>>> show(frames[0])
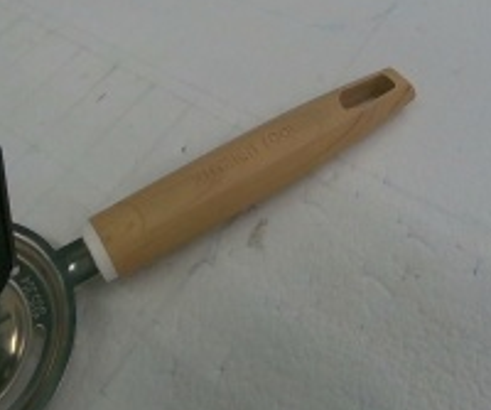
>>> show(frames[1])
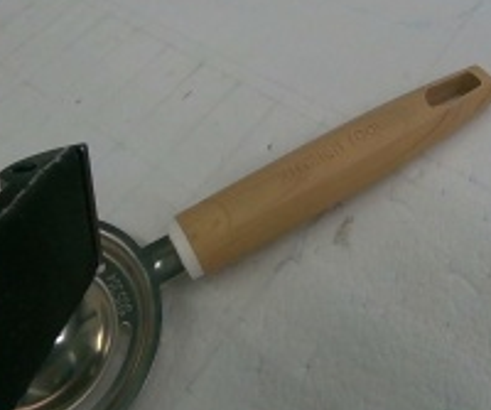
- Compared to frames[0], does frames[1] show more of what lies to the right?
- no
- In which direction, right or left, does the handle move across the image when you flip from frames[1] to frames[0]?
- left
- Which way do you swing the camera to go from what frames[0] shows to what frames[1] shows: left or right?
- left
